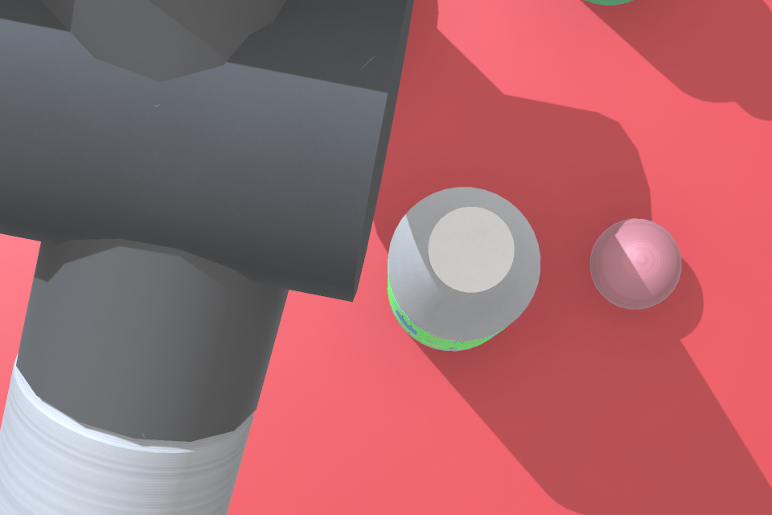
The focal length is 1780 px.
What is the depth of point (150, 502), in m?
0.399
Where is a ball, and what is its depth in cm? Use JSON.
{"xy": [635, 264], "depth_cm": 76.1}
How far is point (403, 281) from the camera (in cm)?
66.3
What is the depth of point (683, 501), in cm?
79.2
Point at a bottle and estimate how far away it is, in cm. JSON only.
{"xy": [461, 268], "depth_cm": 61.8}
